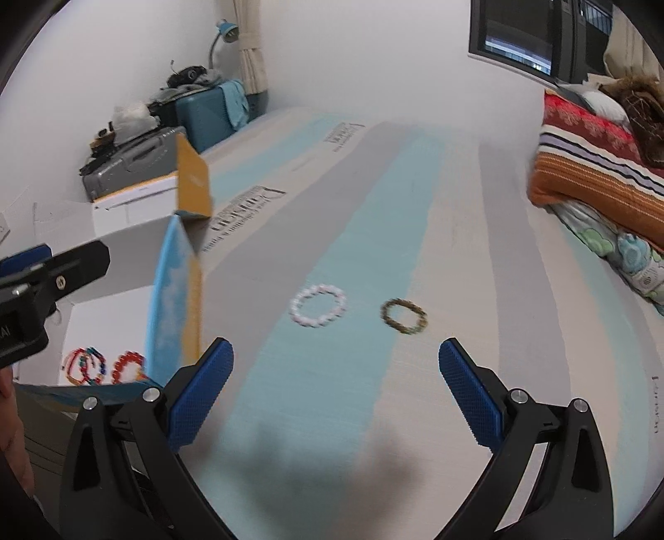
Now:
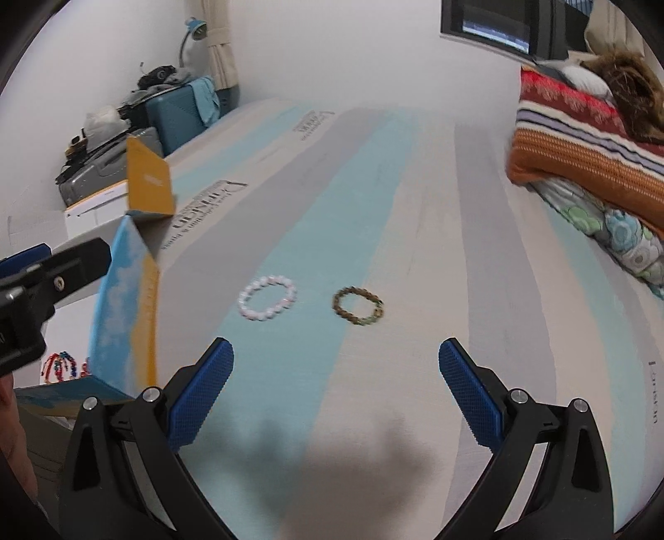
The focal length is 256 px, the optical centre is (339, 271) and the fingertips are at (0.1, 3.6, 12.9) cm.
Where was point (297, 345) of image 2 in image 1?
[350, 351]
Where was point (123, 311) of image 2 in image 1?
[175, 313]
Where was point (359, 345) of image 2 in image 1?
[407, 353]
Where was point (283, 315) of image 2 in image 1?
[335, 322]
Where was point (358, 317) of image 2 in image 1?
[405, 326]
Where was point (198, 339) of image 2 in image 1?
[249, 345]
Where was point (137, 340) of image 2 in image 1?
[186, 342]
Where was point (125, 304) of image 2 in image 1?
[176, 305]
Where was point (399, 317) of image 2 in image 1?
[441, 328]
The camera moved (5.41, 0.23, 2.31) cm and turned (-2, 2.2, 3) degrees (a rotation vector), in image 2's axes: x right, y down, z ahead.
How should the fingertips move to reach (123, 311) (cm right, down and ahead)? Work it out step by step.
Same point in image 1: (175, 313)
Lens distortion: too large to triangulate
Depth ≈ 20.7 cm
Right of the camera ≈ -24.1 cm
Down from the camera ≈ 4.5 cm
From the fingertips = (right, down, depth) - fingertips = (-24.1, 4.5, 20.7) - (0.1, 3.6, 12.9) = (-24.2, 0.9, 7.8) cm
If I closed now, would that point be between the fingertips? no
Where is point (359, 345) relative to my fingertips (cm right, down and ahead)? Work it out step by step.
Same point in image 1: (407, 353)
Lens distortion: too large to triangulate
Depth ≈ 27.7 cm
Right of the camera ≈ 2.2 cm
Down from the camera ≈ 8.3 cm
From the fingertips = (right, down, depth) - fingertips = (2.2, 8.3, 27.7) - (0.1, 3.6, 12.9) = (2.1, 4.7, 14.8) cm
If I closed now, would that point be between the fingertips? no
